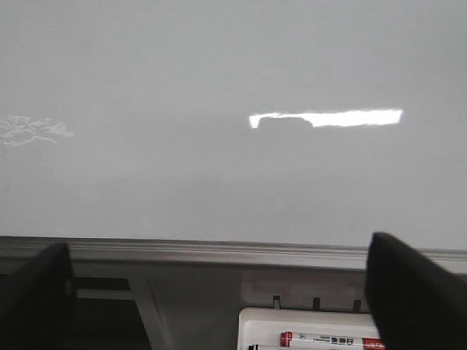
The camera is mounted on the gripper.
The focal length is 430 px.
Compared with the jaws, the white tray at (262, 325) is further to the right in the image.
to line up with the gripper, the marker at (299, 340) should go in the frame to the left.
